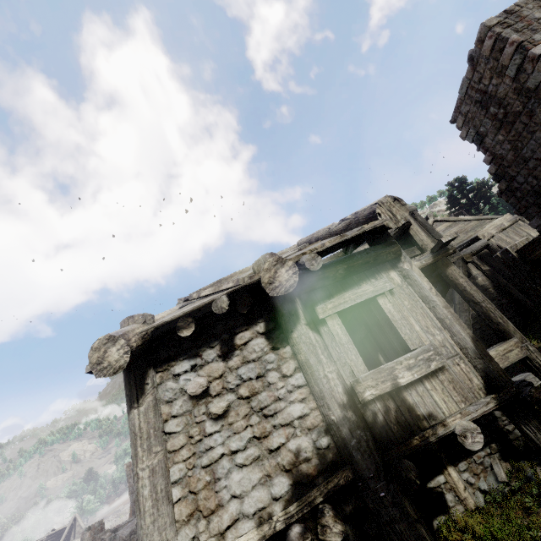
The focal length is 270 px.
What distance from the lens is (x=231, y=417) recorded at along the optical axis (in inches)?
150

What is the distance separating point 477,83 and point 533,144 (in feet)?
10.8

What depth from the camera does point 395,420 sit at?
366 cm

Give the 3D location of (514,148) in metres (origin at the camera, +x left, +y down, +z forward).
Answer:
(-9.92, -4.97, 11.00)

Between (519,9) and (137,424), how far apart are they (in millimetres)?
16096

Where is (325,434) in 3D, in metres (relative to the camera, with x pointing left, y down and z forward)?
(-0.72, 2.16, 3.56)

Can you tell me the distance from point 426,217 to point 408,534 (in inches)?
786

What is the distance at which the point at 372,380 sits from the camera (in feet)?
12.6

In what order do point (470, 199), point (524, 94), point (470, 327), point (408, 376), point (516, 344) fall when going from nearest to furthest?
1. point (408, 376)
2. point (516, 344)
3. point (470, 327)
4. point (524, 94)
5. point (470, 199)

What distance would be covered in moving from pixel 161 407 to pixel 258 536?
199cm

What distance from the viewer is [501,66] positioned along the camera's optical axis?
9.71 m

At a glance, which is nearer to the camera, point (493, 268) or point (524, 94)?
point (524, 94)

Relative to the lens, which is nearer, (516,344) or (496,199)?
(516,344)

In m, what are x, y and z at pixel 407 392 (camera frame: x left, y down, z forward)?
(-1.93, 1.72, 3.82)

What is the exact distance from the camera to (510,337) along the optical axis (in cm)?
629

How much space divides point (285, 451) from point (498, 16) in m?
14.9

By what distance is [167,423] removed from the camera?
384 cm

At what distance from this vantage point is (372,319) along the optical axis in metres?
6.84

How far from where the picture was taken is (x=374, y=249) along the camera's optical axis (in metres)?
4.82

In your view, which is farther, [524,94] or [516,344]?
[524,94]

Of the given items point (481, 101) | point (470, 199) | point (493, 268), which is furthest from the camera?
point (470, 199)

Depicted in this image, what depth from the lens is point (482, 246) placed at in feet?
51.9

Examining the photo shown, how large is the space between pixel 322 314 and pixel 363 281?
0.99 meters
